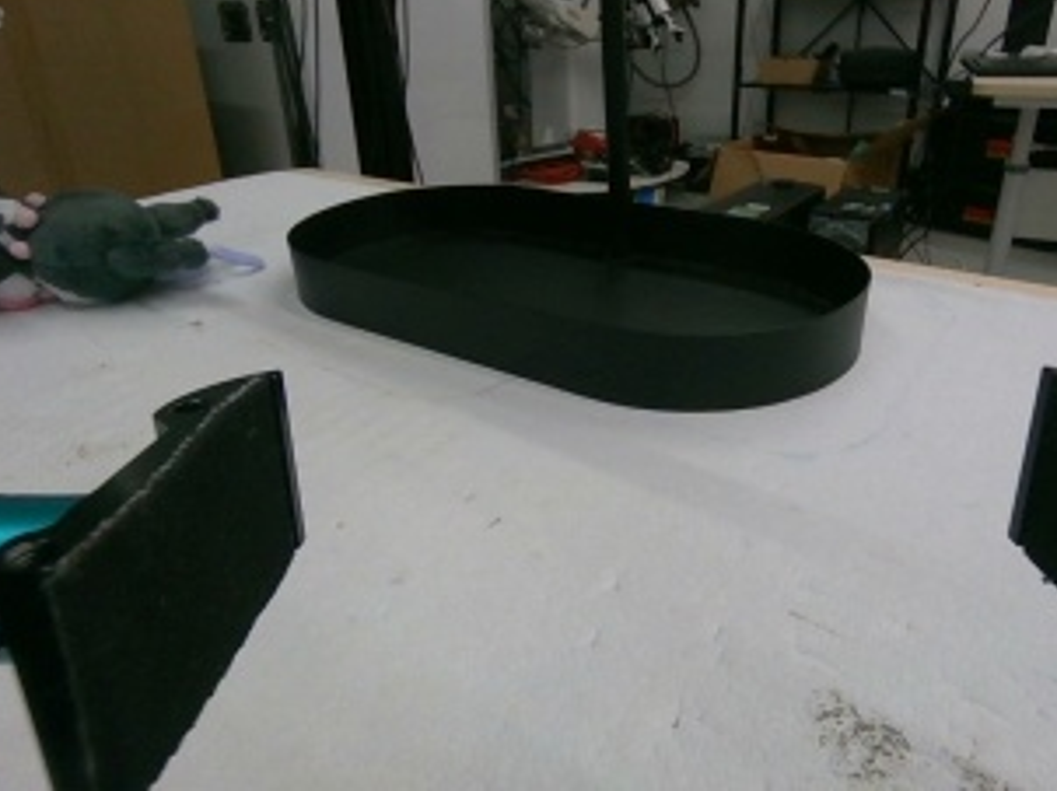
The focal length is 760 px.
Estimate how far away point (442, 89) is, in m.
2.354
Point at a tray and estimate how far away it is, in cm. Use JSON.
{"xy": [586, 292], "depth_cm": 37.9}
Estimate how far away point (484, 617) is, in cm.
18.2
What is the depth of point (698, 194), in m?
3.197
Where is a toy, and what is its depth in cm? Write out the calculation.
Pixel: (92, 239)
Edges: (66, 194), (70, 303)
Size in pixels = sqrt((70 - 66)**2 + (303 - 194)**2) = 109 px
Real size ~ 5.3 cm
Depth = focal length * real size / size in pixels = 760 * 5.3 / 109 = 37.0 cm
